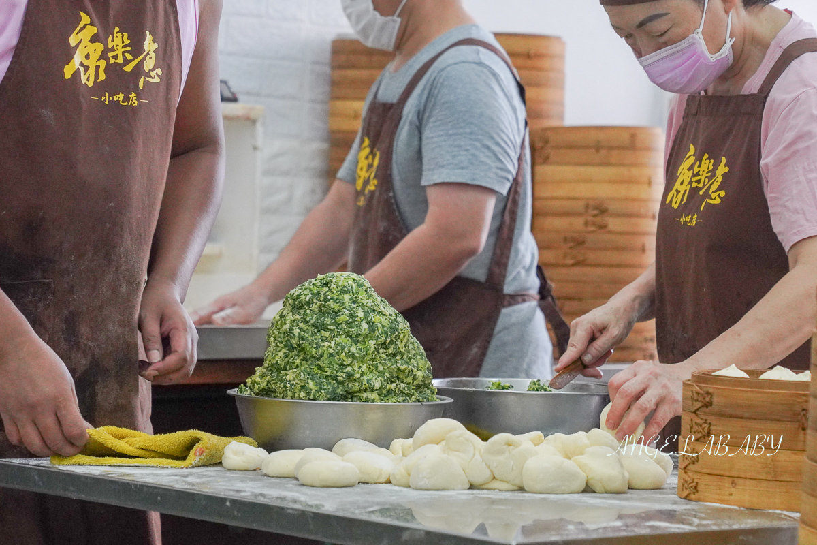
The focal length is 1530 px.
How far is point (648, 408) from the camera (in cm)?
219.5
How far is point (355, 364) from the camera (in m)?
2.240
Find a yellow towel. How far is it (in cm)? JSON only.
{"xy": [150, 449], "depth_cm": 220.2}
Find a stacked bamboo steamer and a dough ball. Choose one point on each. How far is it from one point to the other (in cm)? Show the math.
Stacked bamboo steamer: at (598, 216), depth ≈ 432.3 cm
Dough ball: at (552, 475), depth ≈ 203.2 cm
Difference across the image ≈ 54.9 cm
Depth difference = 432.3 − 203.2 = 229.1 cm
Total distance = √(difference across the image² + depth difference²) = √(54.9² + 229.1²) = 235.6 cm
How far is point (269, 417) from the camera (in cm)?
223.2
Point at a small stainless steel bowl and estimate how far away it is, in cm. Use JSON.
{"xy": [330, 420], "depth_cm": 219.7}
